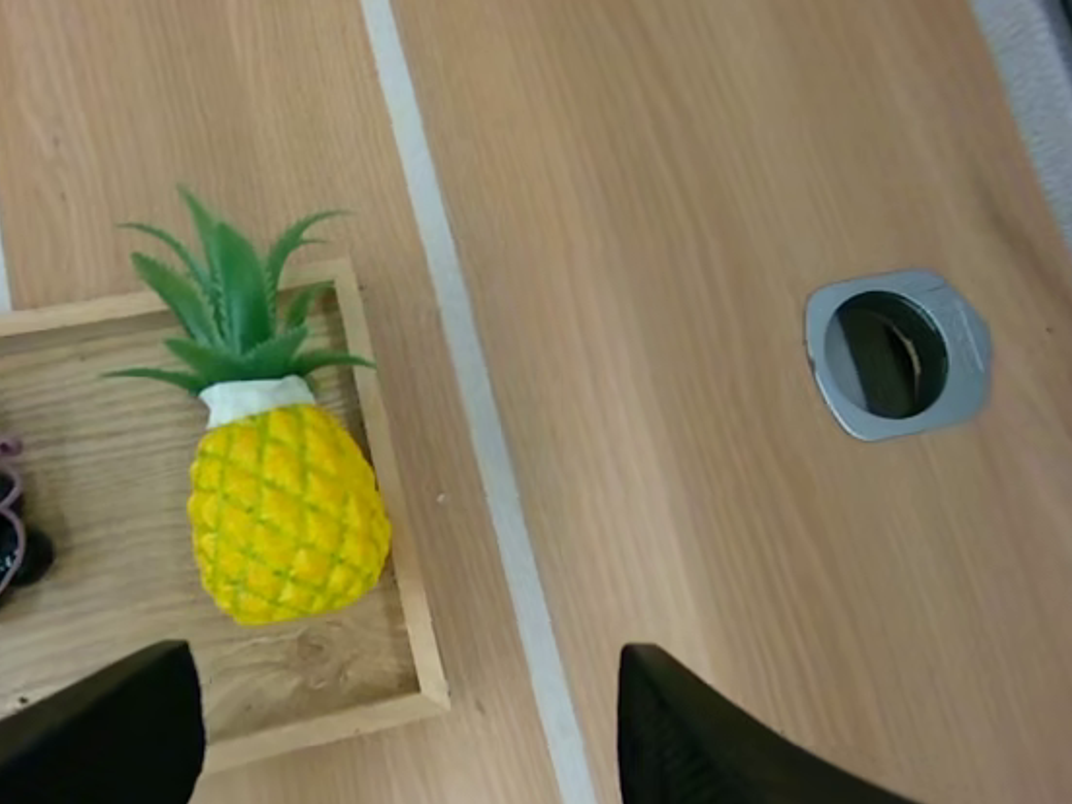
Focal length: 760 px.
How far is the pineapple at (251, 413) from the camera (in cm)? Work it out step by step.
Real span: about 12.3 cm
Opposite edges: (200, 204), (300, 615)
Apparent span = sqrt((300 - 200)^2 + (615 - 204)^2) = 423 px
Distance from the camera = focal length * real span / apparent span = 760 * 12.3 / 423 = 22.1 cm
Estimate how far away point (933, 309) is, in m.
0.311
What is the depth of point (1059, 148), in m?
0.328
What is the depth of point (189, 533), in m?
0.256
